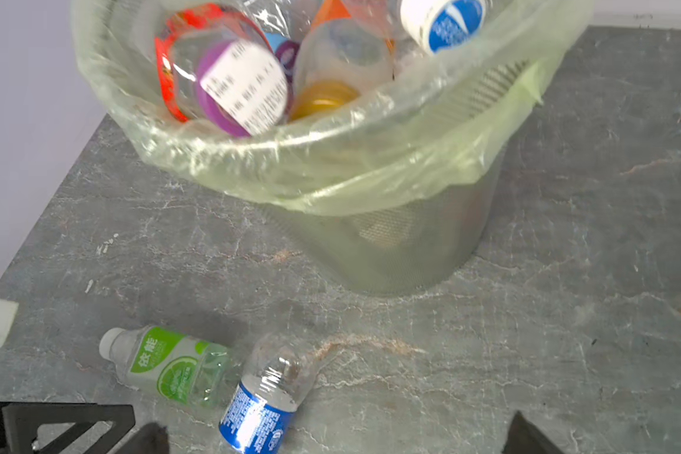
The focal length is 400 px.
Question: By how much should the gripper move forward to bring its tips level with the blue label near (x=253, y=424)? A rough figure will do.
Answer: Something like 7in.

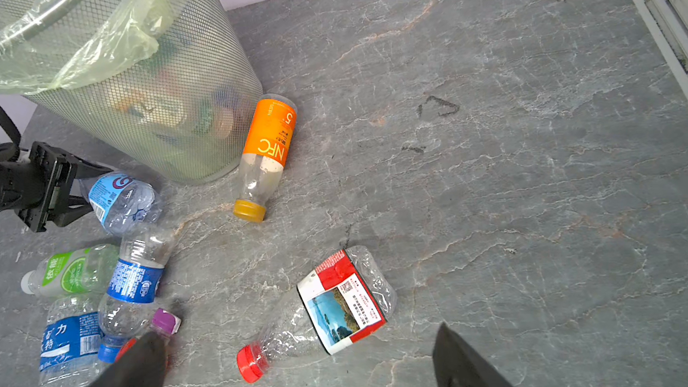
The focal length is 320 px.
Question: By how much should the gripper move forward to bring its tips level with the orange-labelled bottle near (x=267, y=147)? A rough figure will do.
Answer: Something like 12in.

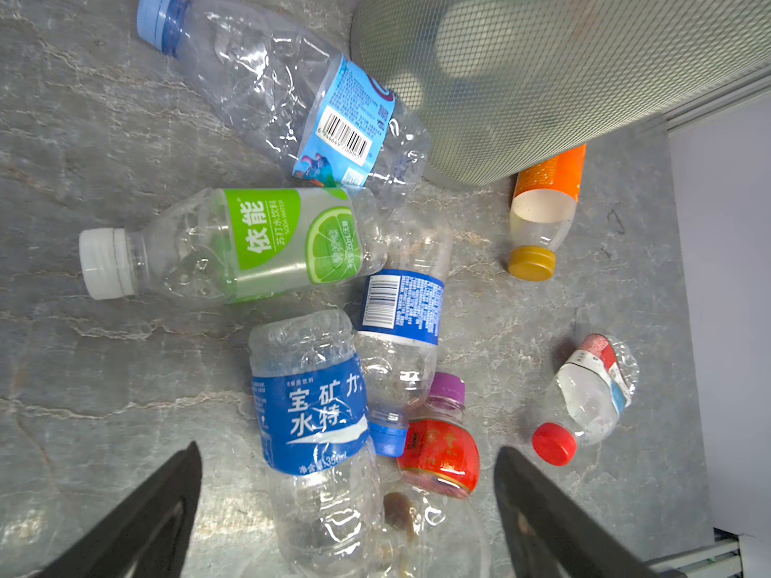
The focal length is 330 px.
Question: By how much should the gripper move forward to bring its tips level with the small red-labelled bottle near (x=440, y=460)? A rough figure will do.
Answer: Something like 3in.

